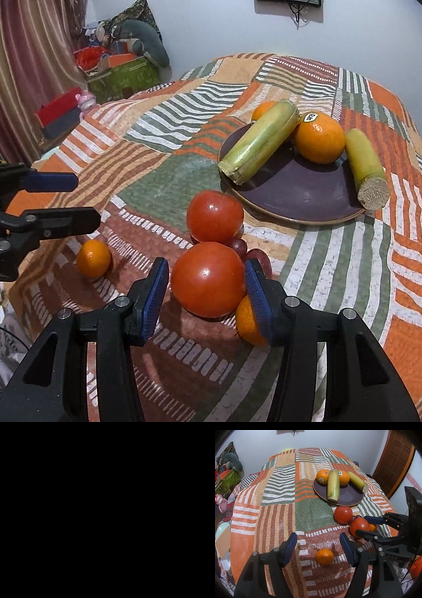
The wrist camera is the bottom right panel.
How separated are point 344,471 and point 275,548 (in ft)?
1.023

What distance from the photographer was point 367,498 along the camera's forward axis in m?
0.269

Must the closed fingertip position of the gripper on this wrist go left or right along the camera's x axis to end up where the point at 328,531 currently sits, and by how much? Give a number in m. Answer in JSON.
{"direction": "right", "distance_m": 0.023}

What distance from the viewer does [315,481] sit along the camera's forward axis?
11.20 inches

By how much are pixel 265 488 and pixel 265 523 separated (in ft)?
0.453

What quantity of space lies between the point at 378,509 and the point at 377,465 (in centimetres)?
217.6

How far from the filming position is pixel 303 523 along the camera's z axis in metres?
0.197

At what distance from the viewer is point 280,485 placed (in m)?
0.287

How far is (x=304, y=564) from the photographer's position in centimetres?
13.5

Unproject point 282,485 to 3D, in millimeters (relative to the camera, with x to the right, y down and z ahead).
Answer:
(-149, -116, 288)

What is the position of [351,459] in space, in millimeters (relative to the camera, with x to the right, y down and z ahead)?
(699, -1149, 1295)

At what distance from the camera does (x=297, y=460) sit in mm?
385

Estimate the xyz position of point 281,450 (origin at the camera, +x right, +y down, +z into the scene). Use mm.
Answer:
(-581, -969, 842)

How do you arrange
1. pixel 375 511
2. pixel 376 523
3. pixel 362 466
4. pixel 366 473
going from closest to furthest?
pixel 376 523
pixel 375 511
pixel 362 466
pixel 366 473

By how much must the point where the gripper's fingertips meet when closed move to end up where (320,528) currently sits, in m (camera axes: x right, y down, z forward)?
(0.004, 0.001, 0.058)

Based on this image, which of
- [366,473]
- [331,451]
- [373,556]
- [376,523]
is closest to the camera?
[373,556]

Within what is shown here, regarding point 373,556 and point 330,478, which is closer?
point 373,556

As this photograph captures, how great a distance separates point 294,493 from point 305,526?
0.134 meters

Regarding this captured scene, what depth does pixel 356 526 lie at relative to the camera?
0.532 ft

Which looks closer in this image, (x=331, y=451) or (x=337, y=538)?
(x=337, y=538)

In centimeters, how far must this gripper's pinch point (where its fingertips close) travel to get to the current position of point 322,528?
5.9

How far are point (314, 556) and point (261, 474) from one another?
1.513ft

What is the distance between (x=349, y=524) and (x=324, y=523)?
6.6cm

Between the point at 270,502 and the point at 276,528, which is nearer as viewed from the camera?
the point at 276,528

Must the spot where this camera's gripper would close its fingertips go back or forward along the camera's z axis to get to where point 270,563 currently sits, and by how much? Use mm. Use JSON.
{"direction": "back", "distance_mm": 80}

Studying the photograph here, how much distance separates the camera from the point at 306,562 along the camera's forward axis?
13.7cm

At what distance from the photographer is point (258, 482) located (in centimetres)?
24.5
